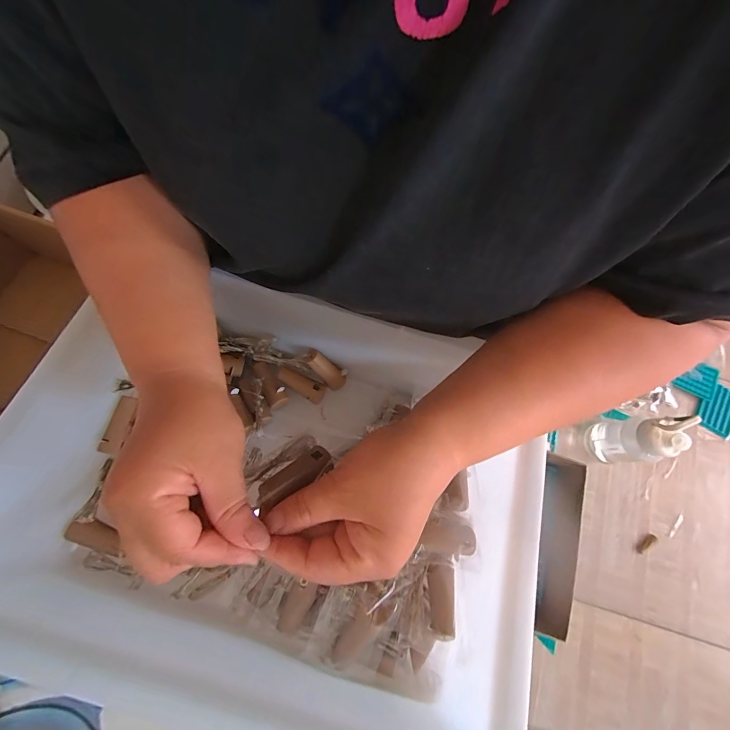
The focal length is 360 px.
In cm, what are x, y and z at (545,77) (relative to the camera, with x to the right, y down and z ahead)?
(7.1, -11.2, 14.2)

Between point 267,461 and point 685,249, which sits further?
point 267,461

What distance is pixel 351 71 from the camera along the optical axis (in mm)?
153

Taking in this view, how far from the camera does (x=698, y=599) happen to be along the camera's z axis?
0.779 m

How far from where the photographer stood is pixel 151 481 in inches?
7.04

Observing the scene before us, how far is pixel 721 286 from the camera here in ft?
0.664

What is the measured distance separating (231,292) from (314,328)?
8.0 centimetres

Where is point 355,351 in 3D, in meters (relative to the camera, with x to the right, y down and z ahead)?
(-0.010, -0.014, 0.364)

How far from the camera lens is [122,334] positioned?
0.227m

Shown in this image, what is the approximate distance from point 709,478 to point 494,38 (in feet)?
3.715

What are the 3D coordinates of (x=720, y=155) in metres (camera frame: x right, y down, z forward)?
(0.142, -0.084, 0.145)

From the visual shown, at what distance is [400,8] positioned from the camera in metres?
0.133

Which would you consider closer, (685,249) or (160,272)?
(685,249)

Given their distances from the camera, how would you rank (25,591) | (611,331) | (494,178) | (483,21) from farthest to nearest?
1. (25,591)
2. (611,331)
3. (494,178)
4. (483,21)

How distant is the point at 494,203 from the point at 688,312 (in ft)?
0.481

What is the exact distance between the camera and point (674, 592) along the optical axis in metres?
0.782

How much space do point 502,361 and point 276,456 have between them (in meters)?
0.165

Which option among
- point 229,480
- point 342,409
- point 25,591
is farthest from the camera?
point 342,409

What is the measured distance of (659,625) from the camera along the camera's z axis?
0.754 m

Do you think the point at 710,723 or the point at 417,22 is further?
the point at 710,723

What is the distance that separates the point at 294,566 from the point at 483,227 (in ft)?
0.674

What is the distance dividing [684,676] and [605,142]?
1067 mm

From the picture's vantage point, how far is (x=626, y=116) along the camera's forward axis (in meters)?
0.142
